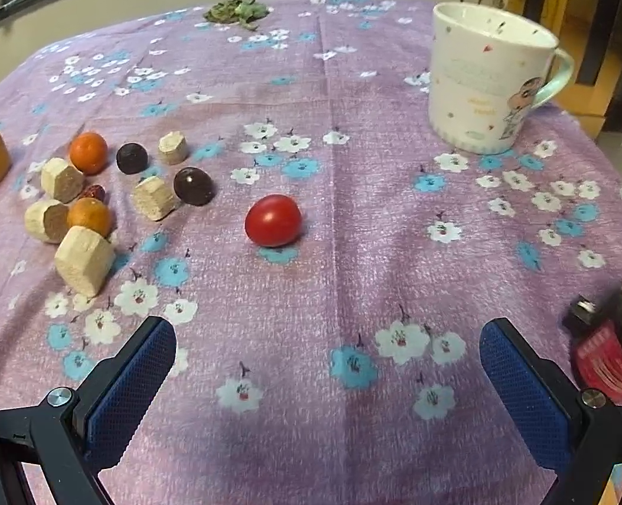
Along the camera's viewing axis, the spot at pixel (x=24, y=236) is 8.7 inches out.
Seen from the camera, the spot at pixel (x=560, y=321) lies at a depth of 6.5 inches.
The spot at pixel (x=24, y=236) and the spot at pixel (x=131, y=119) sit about 6.2 inches from each other.
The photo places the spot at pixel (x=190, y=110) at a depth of 11.8 inches.
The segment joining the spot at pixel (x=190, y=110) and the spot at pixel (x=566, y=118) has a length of 14.4 inches.
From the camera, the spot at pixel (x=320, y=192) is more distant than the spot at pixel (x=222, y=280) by 1.5 inches.
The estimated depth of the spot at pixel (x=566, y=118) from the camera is 10.8 inches.
